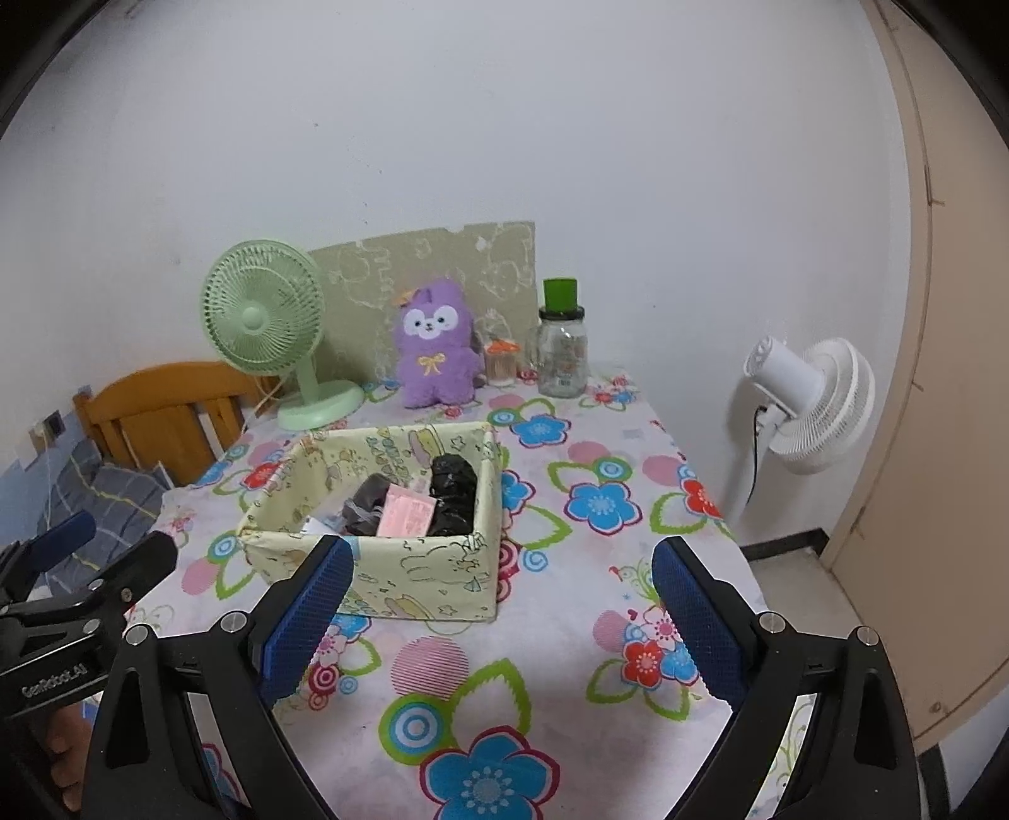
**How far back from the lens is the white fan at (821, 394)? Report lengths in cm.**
53.8 centimeters

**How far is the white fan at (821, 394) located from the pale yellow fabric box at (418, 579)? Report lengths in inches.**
28.8 inches

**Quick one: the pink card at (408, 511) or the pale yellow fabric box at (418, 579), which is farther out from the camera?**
the pink card

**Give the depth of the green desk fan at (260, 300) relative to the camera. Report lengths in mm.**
450 millimeters

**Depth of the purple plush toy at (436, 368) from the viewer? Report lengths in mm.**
603 millimeters

